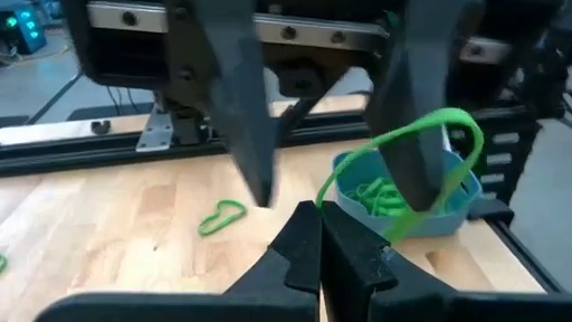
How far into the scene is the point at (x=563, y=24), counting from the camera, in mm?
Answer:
557 mm
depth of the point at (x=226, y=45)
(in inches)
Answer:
4.4 in
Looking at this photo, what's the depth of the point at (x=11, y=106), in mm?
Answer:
2938 mm
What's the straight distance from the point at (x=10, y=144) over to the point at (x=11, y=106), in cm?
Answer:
298.4 cm
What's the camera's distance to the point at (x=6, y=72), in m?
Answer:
3.709 m
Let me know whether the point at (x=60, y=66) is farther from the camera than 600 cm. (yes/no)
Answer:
no
